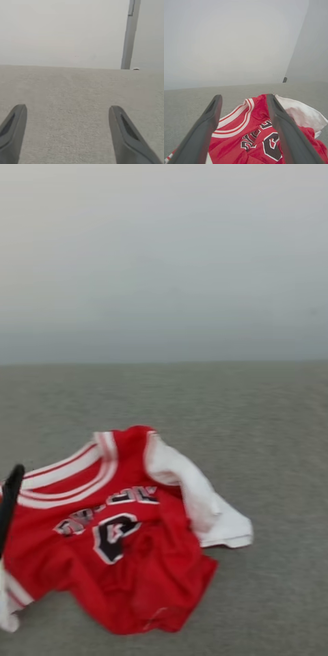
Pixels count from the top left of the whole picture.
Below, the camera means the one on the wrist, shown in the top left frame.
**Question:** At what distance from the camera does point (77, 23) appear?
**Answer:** 65.0 cm

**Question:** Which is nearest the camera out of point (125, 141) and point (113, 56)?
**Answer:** point (125, 141)

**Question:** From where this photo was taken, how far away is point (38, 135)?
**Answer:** 28.0 cm

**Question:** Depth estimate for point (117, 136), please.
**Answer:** 8.7 cm

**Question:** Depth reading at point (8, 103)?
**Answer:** 33.4 cm

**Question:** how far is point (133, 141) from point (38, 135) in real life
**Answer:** 22.2 cm

